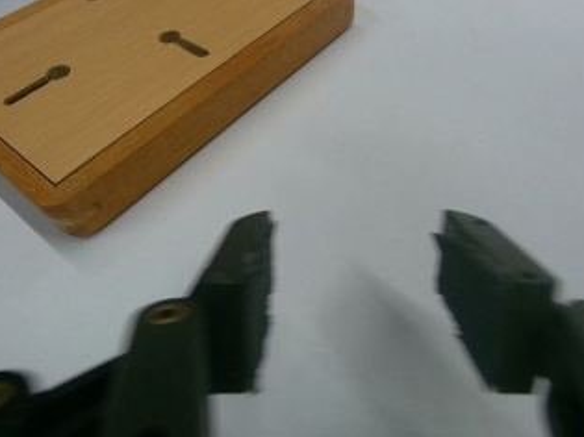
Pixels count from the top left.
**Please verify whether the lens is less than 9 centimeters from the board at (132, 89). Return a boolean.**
false

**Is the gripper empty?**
Yes, it's empty.

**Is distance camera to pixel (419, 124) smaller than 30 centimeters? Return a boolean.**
true

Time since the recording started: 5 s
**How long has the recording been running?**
5 s

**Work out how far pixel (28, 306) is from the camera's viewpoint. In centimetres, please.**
14.0 centimeters

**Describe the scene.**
A wooden board with rounded corners and keyhole-shaped slots lies on a plain white surface at the upper left. Two dark, blurry gripper fingers reach in from the bottom of the view, with nothing between them.

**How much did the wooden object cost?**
Can't tell from the photo.

